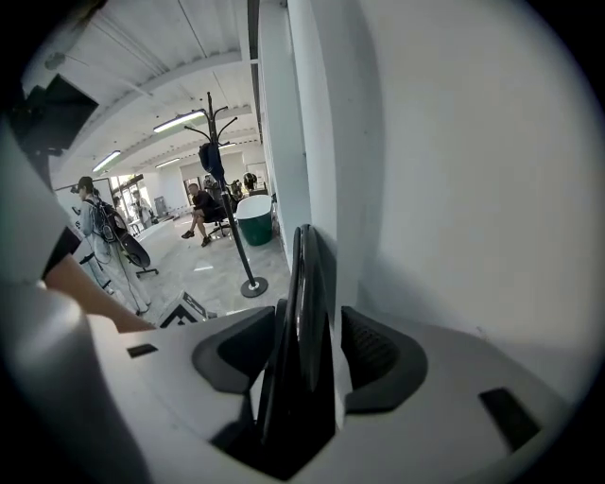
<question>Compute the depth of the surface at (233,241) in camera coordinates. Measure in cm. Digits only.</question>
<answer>255.6</answer>
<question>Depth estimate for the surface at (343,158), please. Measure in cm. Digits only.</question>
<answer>12.6</answer>
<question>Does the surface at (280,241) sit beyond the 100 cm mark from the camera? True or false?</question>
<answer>True.</answer>
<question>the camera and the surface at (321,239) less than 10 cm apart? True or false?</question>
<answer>False.</answer>
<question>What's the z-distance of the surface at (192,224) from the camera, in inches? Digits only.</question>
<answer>91.7</answer>
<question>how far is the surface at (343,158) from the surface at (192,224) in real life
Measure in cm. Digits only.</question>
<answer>311.5</answer>
